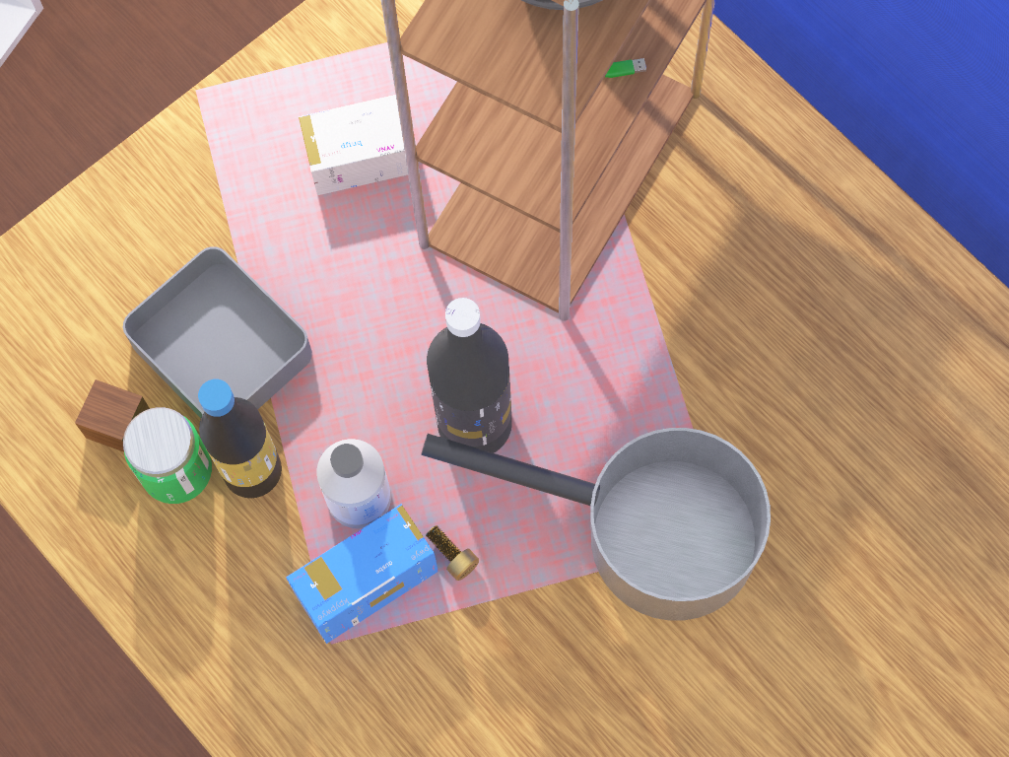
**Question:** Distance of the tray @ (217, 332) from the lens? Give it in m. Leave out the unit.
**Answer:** 1.99

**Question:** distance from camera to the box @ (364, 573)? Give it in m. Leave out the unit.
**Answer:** 1.82

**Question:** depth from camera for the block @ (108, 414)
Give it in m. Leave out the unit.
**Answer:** 1.91

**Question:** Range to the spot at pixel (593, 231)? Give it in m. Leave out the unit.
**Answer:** 2.01

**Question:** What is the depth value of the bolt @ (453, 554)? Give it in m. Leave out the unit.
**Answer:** 1.88

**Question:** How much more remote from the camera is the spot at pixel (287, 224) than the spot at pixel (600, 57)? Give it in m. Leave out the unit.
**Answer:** 0.41

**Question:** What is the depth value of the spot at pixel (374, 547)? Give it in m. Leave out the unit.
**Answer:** 1.83

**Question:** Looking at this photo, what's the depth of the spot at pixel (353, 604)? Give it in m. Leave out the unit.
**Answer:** 1.81

